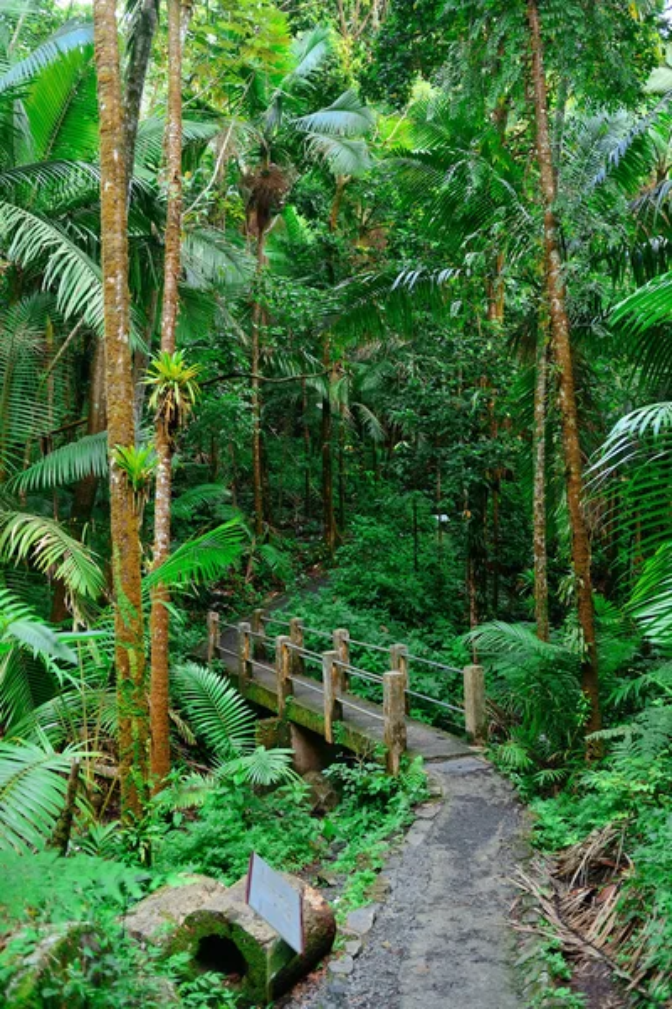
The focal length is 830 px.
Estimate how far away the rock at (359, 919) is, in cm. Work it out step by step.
Endpoints: (361, 907), (361, 937)
True size ≈ 19.7 cm
Size in pixels = 937 − 907 = 30 px
Distance from the camera = focal length × true size / size in pixels = 830 × 19.7 / 30 = 545.0 cm
